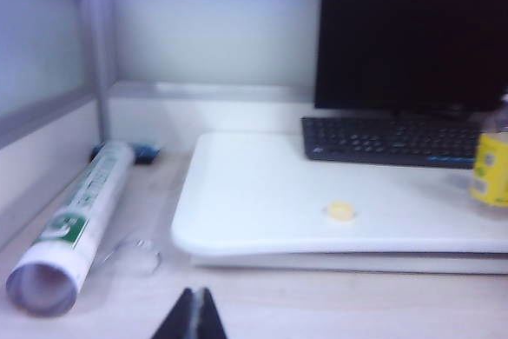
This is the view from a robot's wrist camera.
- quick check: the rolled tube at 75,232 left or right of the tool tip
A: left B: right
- A: left
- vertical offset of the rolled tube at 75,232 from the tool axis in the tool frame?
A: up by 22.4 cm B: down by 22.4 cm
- B: down by 22.4 cm
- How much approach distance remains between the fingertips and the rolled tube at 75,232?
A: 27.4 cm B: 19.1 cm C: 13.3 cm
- A: 27.4 cm
